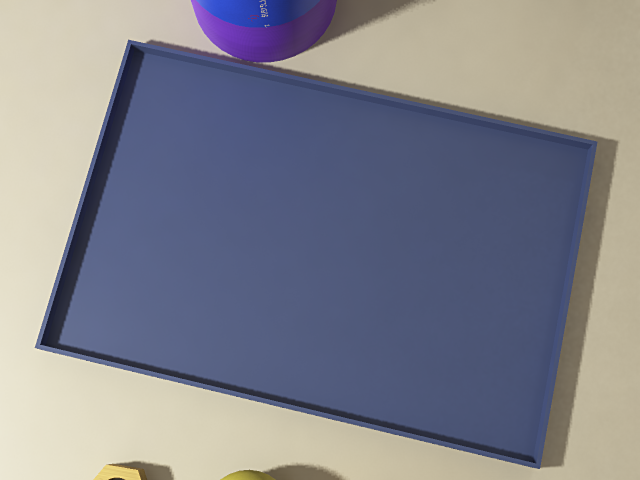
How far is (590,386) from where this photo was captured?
417 mm

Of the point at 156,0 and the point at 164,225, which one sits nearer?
the point at 164,225

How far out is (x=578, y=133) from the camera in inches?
17.49

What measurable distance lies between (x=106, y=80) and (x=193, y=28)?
2.07 inches

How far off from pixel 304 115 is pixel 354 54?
0.043m

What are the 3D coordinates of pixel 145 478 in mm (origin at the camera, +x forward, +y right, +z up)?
(406, -81, -110)

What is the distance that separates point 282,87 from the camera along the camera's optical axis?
448mm

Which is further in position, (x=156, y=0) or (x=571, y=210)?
(x=156, y=0)

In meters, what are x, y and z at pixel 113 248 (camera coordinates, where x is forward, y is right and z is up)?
(0.430, -0.101, -0.004)

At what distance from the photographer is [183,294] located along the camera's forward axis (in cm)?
42.5

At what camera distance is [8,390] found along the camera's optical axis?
41.9cm

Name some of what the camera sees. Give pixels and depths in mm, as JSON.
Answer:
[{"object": "tray", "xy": [325, 252], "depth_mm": 429}]

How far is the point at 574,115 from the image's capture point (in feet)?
1.465

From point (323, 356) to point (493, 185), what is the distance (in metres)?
0.119

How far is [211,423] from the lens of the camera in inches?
16.33

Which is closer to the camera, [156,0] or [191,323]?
[191,323]

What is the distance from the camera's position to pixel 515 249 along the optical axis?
0.429 m

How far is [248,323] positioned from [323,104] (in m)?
0.117
